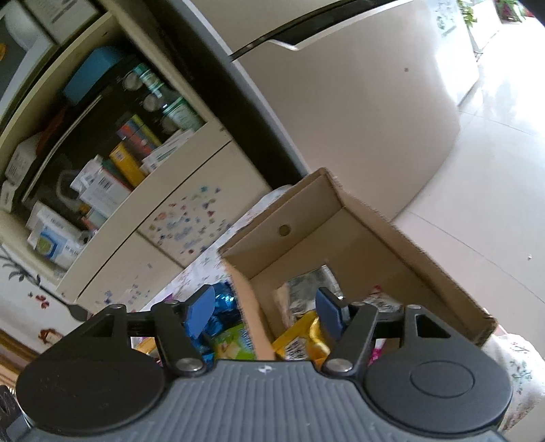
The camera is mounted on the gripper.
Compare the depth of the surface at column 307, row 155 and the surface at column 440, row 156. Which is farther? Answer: The surface at column 440, row 156.
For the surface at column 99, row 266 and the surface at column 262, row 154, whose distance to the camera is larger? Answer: The surface at column 262, row 154.
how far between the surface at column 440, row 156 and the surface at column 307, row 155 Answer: 19.3 inches.
